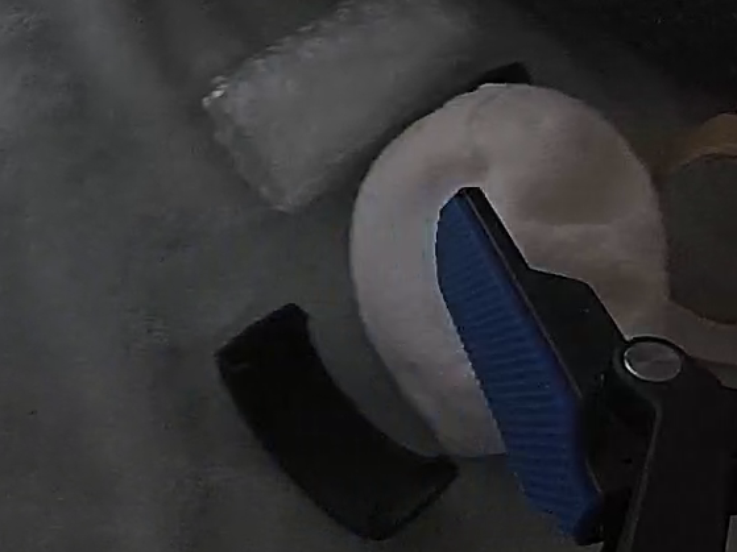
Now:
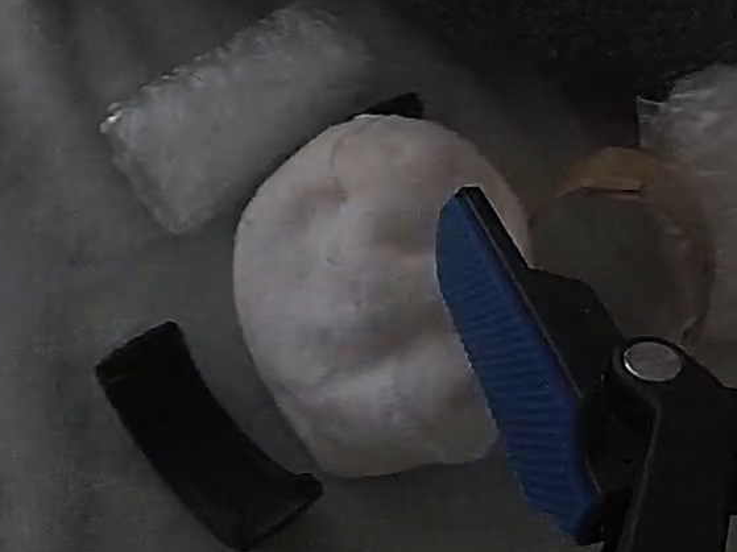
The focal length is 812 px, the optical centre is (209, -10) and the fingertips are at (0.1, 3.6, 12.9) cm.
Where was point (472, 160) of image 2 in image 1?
[600, 127]
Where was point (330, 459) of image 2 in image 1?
[459, 439]
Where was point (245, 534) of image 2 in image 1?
[380, 522]
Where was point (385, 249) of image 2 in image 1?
[531, 221]
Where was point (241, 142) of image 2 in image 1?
[352, 115]
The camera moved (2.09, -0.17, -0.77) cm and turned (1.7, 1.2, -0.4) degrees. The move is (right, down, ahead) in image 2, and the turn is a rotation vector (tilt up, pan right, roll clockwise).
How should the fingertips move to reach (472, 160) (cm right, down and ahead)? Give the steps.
In image 1: (600, 127)
Lens distortion: too large to triangulate
Depth by eye: about 14.9 cm
Right of the camera: about 5.1 cm
Down from the camera: about 3.3 cm
From the fingertips = (right, down, depth) - fingertips = (5.1, 3.3, 14.9) - (0.1, 3.6, 12.9) = (5.0, -0.3, 2.0) cm
Between the fingers? no
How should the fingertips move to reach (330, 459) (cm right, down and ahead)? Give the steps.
In image 1: (459, 439)
Lens distortion: too large to triangulate
Depth by eye: about 13.8 cm
Right of the camera: about 2.4 cm
Down from the camera: about 9.1 cm
From the fingertips = (right, down, depth) - fingertips = (2.4, 9.1, 13.8) - (0.1, 3.6, 12.9) = (2.3, 5.5, 0.9) cm
Between the fingers? no
